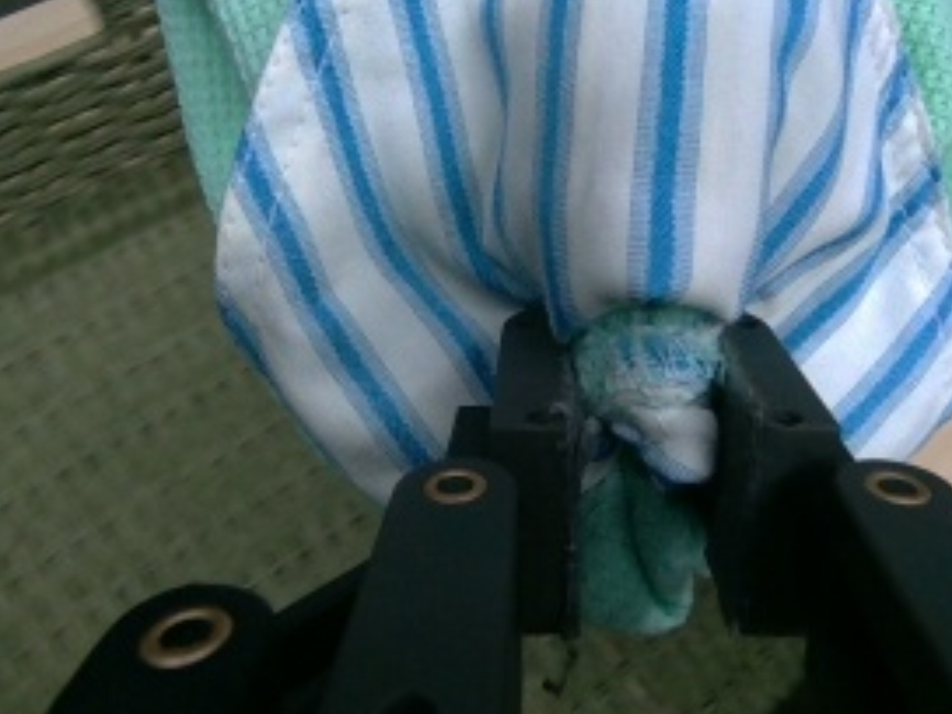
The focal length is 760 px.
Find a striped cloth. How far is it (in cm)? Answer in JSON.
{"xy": [586, 117], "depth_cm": 8.1}
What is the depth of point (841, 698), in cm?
7.0
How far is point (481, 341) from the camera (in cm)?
10.7
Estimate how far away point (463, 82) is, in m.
0.095
